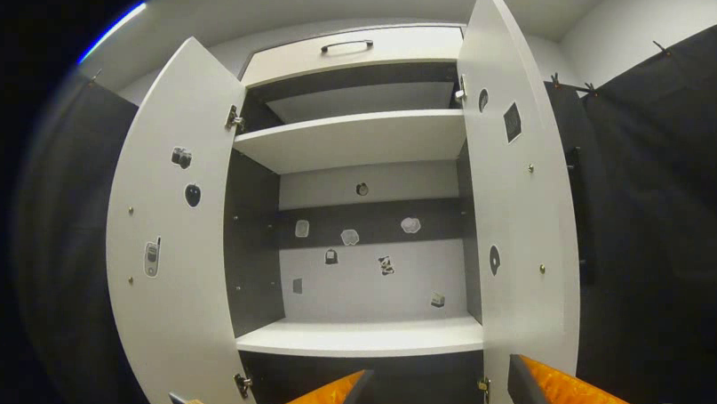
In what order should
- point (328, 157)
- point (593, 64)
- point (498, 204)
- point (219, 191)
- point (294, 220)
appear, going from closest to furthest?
point (498, 204), point (219, 191), point (328, 157), point (294, 220), point (593, 64)

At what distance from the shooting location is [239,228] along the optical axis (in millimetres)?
628

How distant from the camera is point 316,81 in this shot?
0.632 metres

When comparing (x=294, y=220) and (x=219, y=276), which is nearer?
(x=219, y=276)

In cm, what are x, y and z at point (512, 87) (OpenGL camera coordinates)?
(16.1, 15.8, -26.8)

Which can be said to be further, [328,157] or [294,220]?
[294,220]

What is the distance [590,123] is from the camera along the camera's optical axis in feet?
3.021

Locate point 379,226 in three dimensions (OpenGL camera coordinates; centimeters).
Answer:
(6.1, -8.0, -81.4)

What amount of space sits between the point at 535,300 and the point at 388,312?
60.3 centimetres

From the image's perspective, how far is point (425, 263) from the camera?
30.35 inches

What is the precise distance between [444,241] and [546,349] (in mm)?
598

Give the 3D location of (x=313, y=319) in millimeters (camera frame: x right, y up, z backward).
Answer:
(-153, -386, -784)

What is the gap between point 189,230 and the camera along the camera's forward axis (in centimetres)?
44.1

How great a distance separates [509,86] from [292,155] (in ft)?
1.779

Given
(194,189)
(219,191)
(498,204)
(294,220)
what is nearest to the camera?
(498,204)

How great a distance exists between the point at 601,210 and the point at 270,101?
123.4 centimetres

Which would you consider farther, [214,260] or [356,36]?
[356,36]

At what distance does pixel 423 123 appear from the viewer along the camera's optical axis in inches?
21.27

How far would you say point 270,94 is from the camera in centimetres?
67.0

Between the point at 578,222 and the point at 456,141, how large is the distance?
66.7 cm

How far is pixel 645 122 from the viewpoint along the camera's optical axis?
633 millimetres

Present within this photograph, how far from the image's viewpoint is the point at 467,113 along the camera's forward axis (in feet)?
1.622

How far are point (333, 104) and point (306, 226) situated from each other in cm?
40.4
